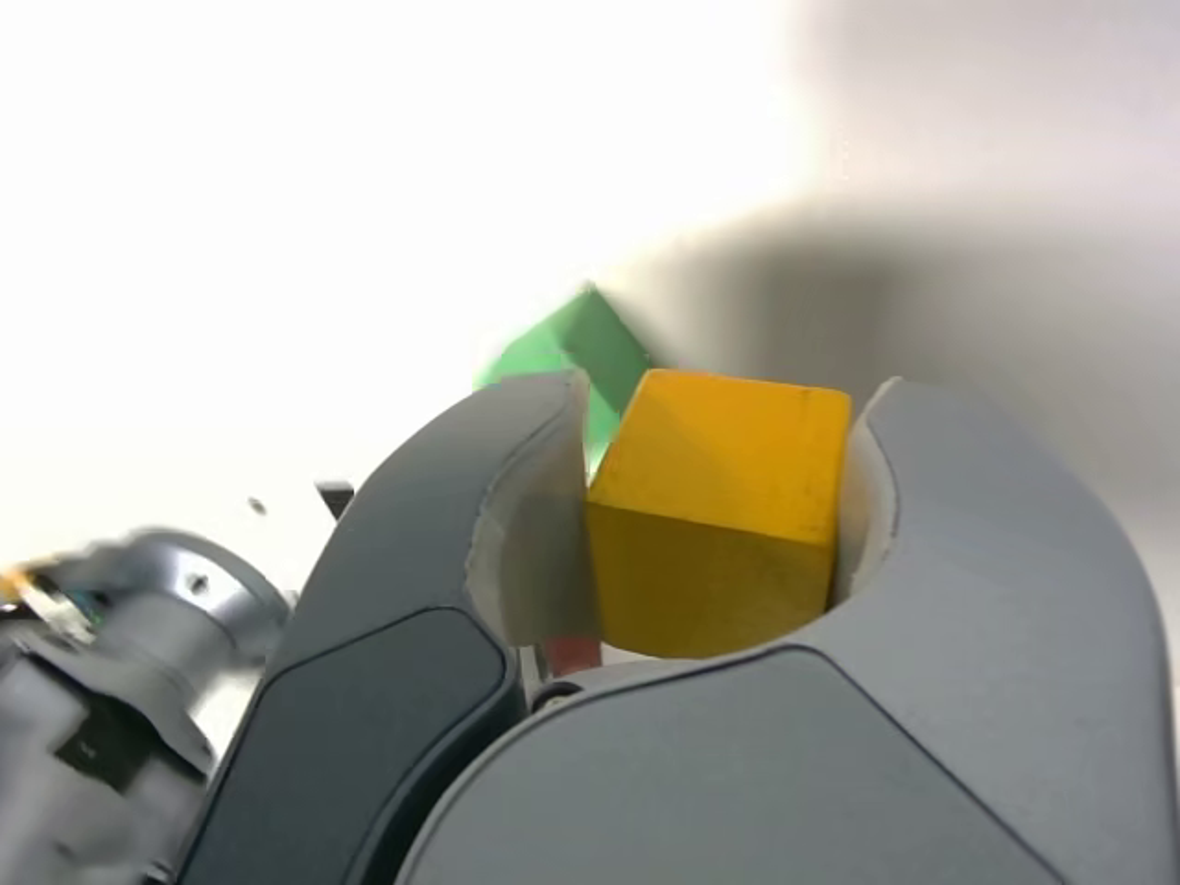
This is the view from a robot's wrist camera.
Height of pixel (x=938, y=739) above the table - 18 centimetres
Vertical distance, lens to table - 21 centimetres
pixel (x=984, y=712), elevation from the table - 17 centimetres
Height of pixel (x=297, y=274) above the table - 0 centimetres
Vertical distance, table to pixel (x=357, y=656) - 17 centimetres
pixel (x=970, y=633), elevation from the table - 17 centimetres
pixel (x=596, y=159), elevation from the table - 0 centimetres
